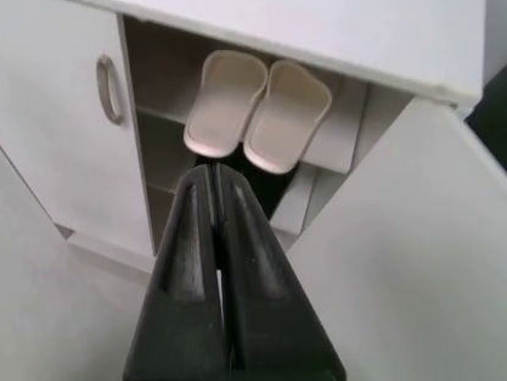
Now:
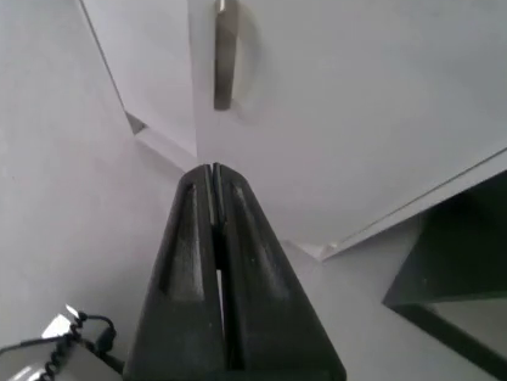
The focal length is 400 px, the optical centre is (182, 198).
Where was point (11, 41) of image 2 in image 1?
out of view
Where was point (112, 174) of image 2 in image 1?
[51, 280]
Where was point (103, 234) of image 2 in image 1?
[54, 340]
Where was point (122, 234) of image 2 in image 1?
[72, 336]
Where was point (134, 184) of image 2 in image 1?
[74, 285]
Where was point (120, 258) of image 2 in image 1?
[76, 360]
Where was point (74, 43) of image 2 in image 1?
out of view
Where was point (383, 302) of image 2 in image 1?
hidden
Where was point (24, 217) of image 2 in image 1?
out of view
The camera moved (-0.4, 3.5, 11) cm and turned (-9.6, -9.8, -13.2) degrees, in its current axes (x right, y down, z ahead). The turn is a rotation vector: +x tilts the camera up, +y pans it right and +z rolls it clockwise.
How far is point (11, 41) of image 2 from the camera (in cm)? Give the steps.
Same point in image 1: out of view, so can't triangulate
Depth ≈ 120.7 cm
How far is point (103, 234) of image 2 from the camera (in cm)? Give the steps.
Same point in image 1: (54, 340)
Lens distortion: small
Without the rotation = (54, 340) rotated by (9.6, 9.8, 13.2) degrees = (110, 242)
Shift in y = 242 − 234 = 8 px, too small to triangulate
Depth ≈ 101.4 cm
